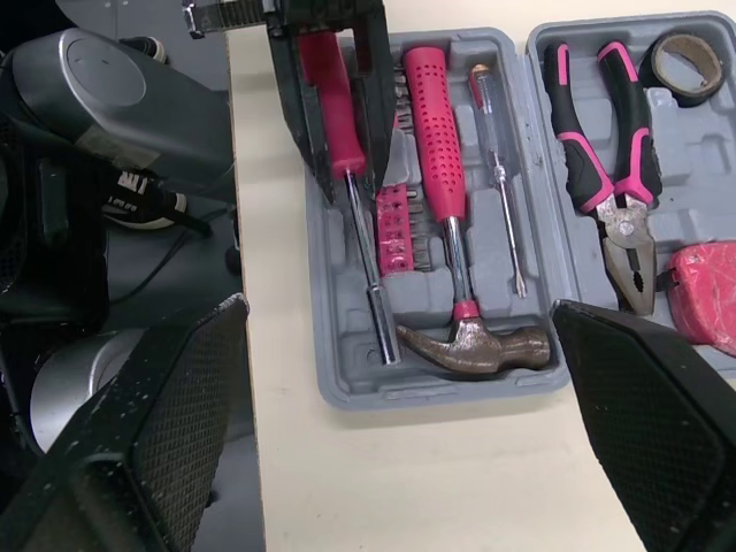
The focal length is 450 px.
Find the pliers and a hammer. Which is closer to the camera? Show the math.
Pliers: at (619, 201), depth ≈ 23.1 cm
Hammer: at (474, 351), depth ≈ 20.6 cm
Comparison: 20.6 < 23.1
Answer: hammer
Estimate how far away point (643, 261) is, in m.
0.220
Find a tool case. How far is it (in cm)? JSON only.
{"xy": [694, 137], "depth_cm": 24.5}
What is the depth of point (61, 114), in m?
0.305
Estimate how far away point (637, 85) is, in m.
0.238
